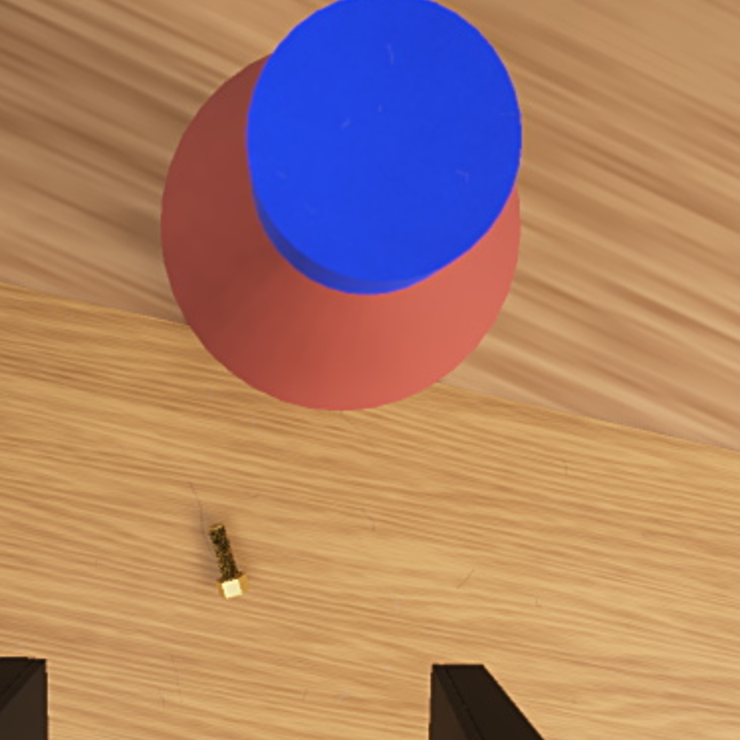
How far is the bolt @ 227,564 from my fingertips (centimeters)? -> The gap is 9.8 centimeters.
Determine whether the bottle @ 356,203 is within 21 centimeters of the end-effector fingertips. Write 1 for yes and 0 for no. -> 1
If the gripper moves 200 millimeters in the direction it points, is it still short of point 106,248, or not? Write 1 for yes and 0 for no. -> 0
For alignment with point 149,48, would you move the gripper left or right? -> I'm going with left.
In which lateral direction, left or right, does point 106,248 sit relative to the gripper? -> For point 106,248, it's left.
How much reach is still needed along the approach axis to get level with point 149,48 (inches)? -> 4.1 inches.
